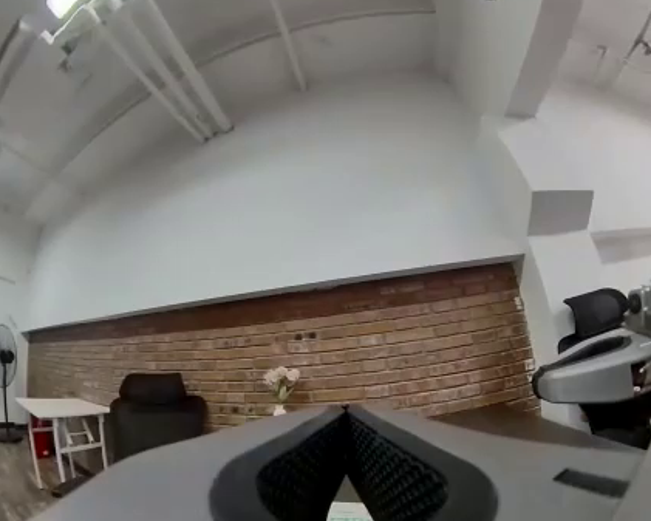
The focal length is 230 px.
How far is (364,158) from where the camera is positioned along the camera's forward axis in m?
1.318

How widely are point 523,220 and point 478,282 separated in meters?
0.371

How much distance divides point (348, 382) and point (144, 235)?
1768 mm

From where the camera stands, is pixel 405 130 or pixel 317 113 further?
pixel 317 113

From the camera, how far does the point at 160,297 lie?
4.254ft

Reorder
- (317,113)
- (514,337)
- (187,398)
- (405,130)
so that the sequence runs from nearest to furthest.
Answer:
(514,337) → (187,398) → (405,130) → (317,113)

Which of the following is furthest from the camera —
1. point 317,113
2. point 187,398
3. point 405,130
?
point 317,113

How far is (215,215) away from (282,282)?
0.688m

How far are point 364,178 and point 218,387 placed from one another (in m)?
1.416

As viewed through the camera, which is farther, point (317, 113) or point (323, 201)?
point (317, 113)

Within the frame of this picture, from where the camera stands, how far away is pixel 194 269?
1.300 meters

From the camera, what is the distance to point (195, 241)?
1.382 m

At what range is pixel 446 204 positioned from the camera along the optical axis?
109.0cm

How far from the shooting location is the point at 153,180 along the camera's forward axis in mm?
1816

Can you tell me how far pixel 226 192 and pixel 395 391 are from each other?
60.21 inches

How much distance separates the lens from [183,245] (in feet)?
4.600

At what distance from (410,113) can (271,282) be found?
141.3 cm

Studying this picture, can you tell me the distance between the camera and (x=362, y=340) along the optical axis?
3.474ft

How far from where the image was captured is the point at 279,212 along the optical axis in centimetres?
130.0

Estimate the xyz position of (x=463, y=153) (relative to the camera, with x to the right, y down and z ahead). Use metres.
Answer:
(0.794, -0.649, 1.196)

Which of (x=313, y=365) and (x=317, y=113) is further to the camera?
(x=317, y=113)

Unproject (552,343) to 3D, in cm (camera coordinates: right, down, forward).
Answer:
(96.1, 33.2, 68.8)

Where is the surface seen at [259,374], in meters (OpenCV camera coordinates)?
(-0.355, 0.590, 1.109)
